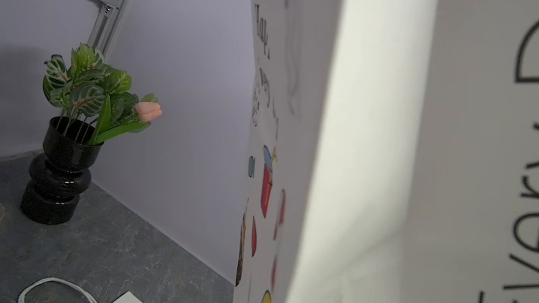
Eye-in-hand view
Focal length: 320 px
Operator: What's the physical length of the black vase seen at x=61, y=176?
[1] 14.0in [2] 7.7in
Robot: 2
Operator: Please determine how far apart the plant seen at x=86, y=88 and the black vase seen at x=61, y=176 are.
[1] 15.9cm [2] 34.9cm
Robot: 1
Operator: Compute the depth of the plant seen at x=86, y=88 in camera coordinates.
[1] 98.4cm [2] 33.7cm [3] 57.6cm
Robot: 3
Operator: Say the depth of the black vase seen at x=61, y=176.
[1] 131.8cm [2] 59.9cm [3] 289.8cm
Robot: 2
